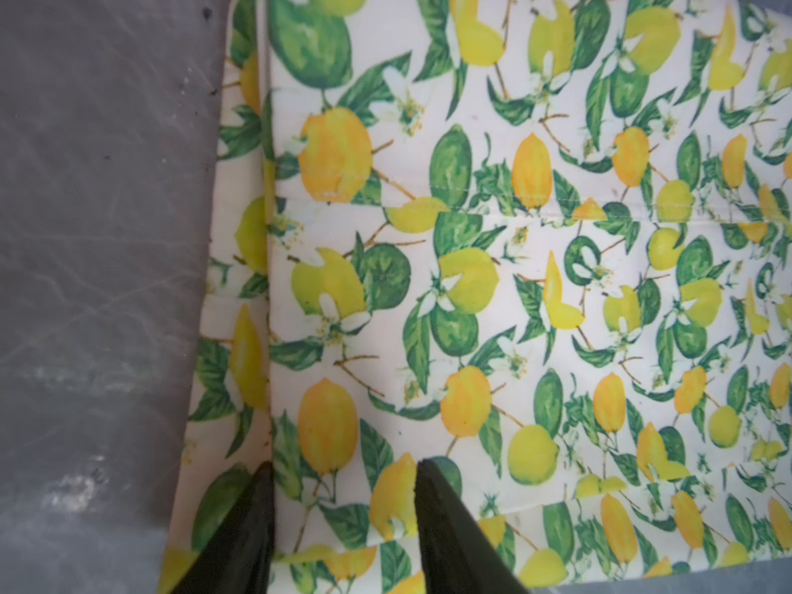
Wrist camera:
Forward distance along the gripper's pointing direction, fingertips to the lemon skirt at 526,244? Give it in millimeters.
52 mm

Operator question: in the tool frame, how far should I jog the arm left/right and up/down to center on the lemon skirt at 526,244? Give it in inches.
2.5 in to the right, 1.8 in up

